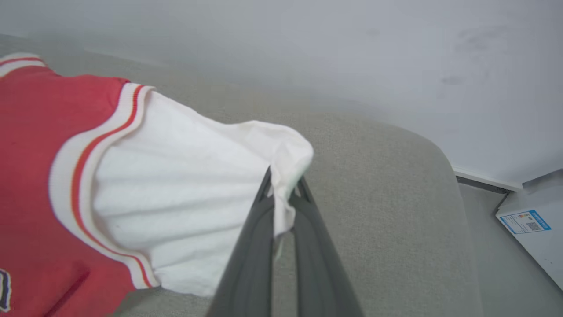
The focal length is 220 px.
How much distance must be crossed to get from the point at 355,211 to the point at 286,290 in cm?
13.1

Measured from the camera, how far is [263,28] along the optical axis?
438 millimetres

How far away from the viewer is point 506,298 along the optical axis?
0.593 m

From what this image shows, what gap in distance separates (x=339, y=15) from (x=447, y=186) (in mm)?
356

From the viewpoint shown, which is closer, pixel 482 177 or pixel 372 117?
pixel 372 117

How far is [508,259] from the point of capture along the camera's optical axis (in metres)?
0.652

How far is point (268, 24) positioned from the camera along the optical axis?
43.0cm

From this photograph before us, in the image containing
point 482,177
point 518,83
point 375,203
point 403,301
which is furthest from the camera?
point 482,177

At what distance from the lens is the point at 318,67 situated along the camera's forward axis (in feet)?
1.606

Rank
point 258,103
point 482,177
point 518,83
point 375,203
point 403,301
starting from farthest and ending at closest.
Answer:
point 482,177, point 518,83, point 258,103, point 375,203, point 403,301

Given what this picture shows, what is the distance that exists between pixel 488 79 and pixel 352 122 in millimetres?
335

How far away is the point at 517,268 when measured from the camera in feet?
2.106

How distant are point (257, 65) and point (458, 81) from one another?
1.482 feet

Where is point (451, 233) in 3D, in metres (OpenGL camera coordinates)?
(0.249, -0.112, -0.304)

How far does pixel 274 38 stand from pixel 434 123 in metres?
0.465

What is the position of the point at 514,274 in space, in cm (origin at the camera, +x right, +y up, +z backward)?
(74.1, -37.6, -63.0)

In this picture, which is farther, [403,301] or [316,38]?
[316,38]

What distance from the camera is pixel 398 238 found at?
0.279m

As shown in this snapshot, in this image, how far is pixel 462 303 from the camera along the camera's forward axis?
0.850 ft

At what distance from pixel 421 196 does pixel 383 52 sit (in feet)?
0.967

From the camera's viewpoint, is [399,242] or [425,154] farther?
[425,154]

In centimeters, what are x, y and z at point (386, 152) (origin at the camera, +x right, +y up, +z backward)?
(17.5, 0.7, -35.4)

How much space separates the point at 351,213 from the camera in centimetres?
28.4
